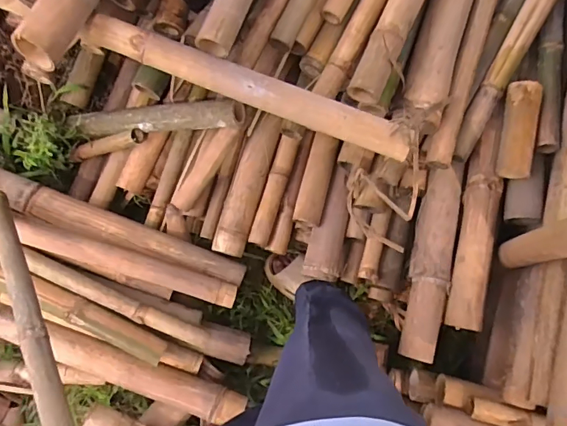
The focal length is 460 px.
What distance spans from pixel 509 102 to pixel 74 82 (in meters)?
0.972

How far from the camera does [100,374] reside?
1.052 m

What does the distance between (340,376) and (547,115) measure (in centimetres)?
66.0

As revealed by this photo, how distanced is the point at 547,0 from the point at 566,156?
317mm

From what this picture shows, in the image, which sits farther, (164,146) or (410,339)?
(164,146)

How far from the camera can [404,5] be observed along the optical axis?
29.92 inches

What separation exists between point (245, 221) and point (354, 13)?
474mm

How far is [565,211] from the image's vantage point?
2.556ft

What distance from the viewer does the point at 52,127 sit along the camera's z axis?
1.029 meters

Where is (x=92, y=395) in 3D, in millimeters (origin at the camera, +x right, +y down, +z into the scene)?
(-463, 441, 1103)

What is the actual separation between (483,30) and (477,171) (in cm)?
26.8

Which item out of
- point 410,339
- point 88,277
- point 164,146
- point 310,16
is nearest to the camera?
point 310,16

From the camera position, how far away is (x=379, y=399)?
0.522m

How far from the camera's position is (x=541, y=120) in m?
0.877

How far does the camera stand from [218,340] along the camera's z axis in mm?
1040

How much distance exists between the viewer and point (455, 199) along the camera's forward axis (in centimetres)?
92.2

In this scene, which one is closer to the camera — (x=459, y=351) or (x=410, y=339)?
(x=410, y=339)

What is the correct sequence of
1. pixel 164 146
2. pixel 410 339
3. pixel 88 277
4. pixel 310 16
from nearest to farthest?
pixel 310 16 < pixel 410 339 < pixel 88 277 < pixel 164 146

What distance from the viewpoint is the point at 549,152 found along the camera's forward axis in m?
0.876

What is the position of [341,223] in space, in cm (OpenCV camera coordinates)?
(12.7, 2.2, 100.3)

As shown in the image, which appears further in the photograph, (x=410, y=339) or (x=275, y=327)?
(x=275, y=327)

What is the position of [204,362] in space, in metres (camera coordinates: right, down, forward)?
(-0.189, 0.357, 1.090)

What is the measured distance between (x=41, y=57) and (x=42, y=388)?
44.8 centimetres
